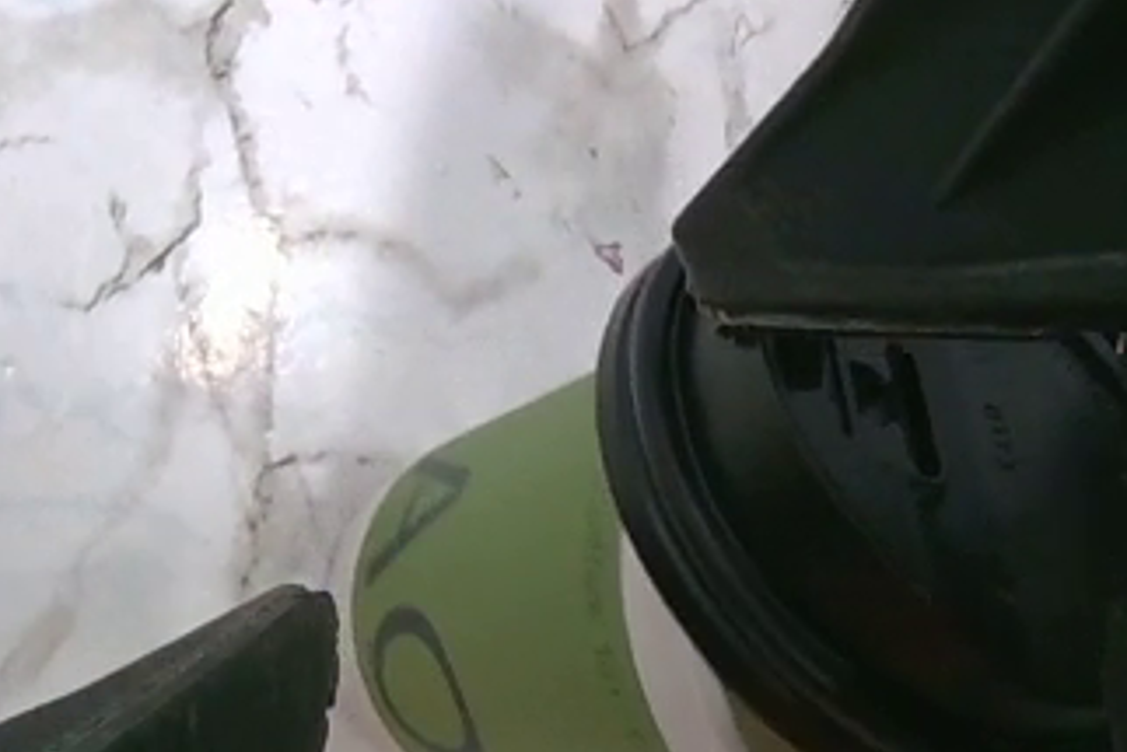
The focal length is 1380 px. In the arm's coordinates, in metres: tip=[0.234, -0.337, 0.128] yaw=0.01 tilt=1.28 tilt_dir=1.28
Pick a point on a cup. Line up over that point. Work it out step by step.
Cup: at (523, 648)
Going straight down, the gripper lands at: (713, 626)
Gap right in the picture ≈ 0.002 m
Gap up in the picture ≈ 0.002 m
Picture right, in the arm's axes = (cos(yaw), sin(yaw)) = (cos(0.01), sin(0.01)) = (1.000, 0.010)
Picture up, in the arm's axes = (-sin(yaw), cos(yaw)) = (-0.010, 1.000)
Move = gap right * picture right + gap up * picture up = 0.002 * (1.000, 0.010) + 0.002 * (-0.010, 1.000) = (0.002, 0.002) m
Goal = tip + move = (0.234, -0.337) + (0.002, 0.002) = (0.236, -0.335) m
Distance to move = sqrt(0.002^2 + 0.002^2) = 0.003 m
Lined up before moving (within 0.02 m)? 0.003 < 0.02, so yes
